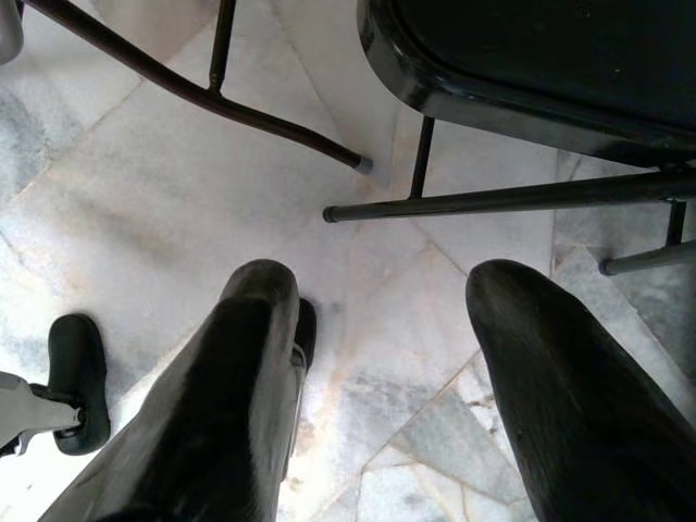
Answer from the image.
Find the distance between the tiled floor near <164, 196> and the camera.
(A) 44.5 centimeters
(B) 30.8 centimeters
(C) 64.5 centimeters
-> C
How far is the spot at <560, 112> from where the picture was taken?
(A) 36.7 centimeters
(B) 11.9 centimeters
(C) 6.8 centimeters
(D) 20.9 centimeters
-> D
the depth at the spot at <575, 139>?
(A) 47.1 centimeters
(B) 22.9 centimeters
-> B
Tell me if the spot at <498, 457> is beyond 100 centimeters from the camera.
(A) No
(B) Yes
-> A
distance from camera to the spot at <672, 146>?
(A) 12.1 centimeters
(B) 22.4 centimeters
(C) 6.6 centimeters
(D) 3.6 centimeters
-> B
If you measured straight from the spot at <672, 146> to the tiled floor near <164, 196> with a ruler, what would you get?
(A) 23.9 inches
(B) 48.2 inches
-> A
